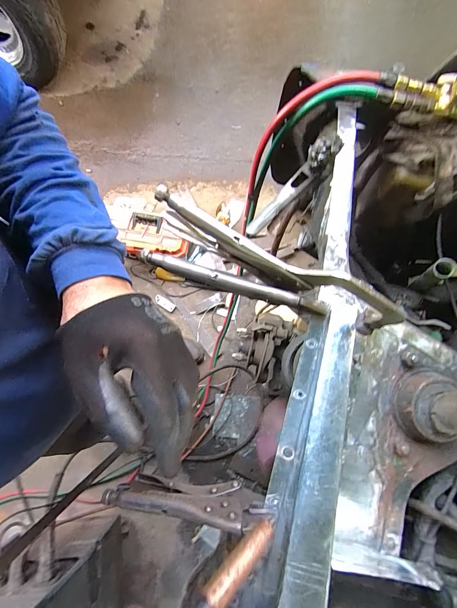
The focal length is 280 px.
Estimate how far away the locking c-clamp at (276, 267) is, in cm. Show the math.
Opposite edges: (154, 197), (405, 317)
Actual size across the view ≈ 29.0 cm
Size in the image = sqrt((405 - 154)^2 + (317 - 197)^2) = 278 px
Distance from the camera = focal length * actual size / size in the image = 280 * 29.0 / 278 = 29.2 cm
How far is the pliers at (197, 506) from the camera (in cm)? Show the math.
Opposite edges: (100, 502), (272, 514)
Actual size across the view ≈ 21.0 cm
Size in the image = sqrt((272 - 100)^2 + (514 - 502)^2) = 172 px
Distance from the camera = focal length * actual size / size in the image = 280 * 21.0 / 172 = 34.2 cm
